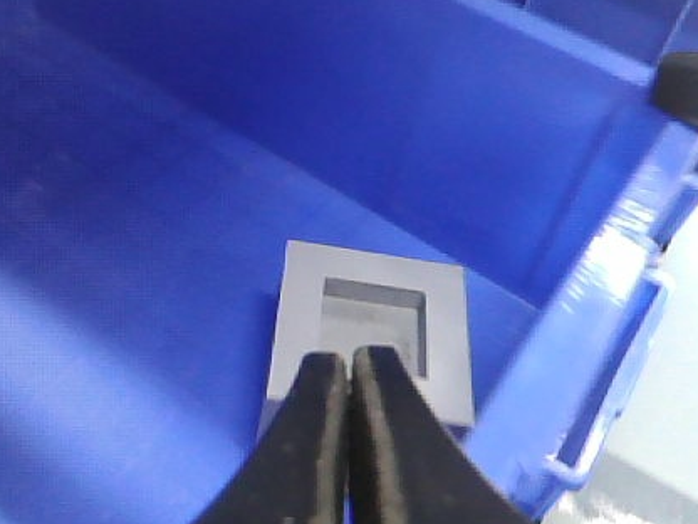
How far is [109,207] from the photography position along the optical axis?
0.485 m

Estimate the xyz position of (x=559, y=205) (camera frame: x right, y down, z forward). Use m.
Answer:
(0.111, -0.030, 0.439)

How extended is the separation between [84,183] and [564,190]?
10.91 inches

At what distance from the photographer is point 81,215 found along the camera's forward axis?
0.477 metres

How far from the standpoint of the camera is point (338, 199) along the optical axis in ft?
1.694

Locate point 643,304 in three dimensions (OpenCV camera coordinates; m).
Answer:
(0.104, 0.015, 0.296)

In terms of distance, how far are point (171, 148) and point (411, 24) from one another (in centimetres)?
18.2

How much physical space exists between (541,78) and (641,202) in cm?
10.9

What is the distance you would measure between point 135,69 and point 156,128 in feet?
0.207

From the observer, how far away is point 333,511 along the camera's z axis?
0.080m

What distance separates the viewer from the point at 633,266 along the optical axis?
29.4 cm

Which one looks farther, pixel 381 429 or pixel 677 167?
pixel 677 167

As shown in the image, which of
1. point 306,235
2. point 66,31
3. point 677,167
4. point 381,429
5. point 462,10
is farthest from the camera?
point 66,31

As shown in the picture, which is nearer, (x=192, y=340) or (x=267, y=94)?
(x=192, y=340)

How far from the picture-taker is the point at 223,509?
79 mm

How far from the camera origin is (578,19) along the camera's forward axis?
0.566 metres

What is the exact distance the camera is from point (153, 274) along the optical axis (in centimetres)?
45.8

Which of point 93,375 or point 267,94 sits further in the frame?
point 267,94

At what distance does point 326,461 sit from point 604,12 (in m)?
0.533

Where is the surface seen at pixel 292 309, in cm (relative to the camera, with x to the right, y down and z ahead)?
(-2.5, 2.2, 38.0)

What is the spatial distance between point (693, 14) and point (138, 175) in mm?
360

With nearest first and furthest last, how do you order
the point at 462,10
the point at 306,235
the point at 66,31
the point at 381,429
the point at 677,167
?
the point at 381,429 → the point at 677,167 → the point at 462,10 → the point at 306,235 → the point at 66,31

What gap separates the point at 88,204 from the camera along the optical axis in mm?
485
